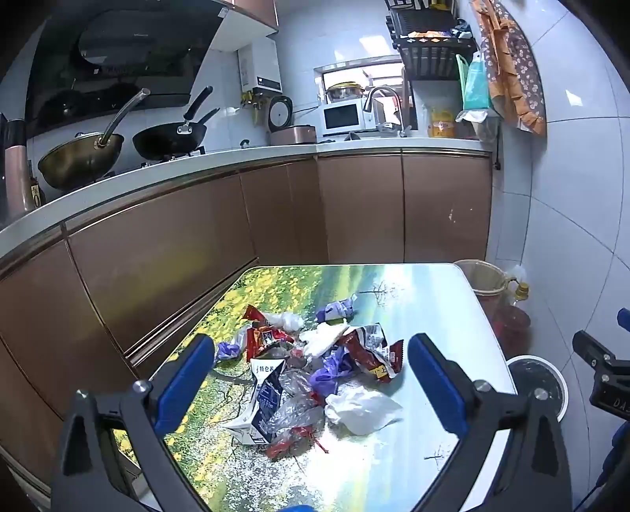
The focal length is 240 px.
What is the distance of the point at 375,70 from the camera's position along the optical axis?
1.357m

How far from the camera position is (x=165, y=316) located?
1.765ft

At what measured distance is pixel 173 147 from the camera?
719 mm

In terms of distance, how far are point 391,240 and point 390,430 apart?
3.637 feet

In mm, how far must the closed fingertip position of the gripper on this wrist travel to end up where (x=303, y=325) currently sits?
297

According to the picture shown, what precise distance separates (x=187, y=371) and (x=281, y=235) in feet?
3.062

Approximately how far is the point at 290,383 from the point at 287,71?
209.9cm

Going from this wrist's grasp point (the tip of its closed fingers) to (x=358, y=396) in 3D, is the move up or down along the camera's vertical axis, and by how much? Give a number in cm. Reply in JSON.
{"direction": "down", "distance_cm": 10.9}

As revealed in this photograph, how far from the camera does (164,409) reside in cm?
6.1

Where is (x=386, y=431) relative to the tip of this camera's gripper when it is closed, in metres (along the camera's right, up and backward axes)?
(0.089, -0.163, -0.098)

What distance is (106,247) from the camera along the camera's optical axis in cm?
38.1

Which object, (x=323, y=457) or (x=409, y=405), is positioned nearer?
(x=323, y=457)

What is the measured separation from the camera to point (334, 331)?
0.330m

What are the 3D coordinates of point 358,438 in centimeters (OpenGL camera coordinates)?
(5.5, -20.3, -22.7)

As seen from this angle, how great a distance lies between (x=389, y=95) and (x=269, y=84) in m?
0.857

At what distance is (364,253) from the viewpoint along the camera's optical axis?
1.338 metres

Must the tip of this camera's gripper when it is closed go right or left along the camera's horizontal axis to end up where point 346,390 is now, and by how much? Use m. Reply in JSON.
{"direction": "right", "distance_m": 0.047}

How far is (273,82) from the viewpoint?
1.394 meters

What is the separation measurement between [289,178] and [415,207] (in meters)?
0.629

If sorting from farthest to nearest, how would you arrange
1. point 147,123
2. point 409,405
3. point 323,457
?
point 147,123 > point 409,405 > point 323,457

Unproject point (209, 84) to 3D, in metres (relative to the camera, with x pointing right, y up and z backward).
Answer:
(-0.634, 1.122, -1.086)

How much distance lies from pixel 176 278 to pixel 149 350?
204 millimetres

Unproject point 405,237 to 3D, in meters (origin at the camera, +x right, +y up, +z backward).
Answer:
(0.487, 0.143, -1.193)

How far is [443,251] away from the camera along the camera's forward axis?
1127mm

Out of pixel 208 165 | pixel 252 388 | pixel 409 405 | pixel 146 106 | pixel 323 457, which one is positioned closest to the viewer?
pixel 323 457

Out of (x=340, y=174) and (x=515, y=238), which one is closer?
(x=515, y=238)

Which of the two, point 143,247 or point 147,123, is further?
point 147,123
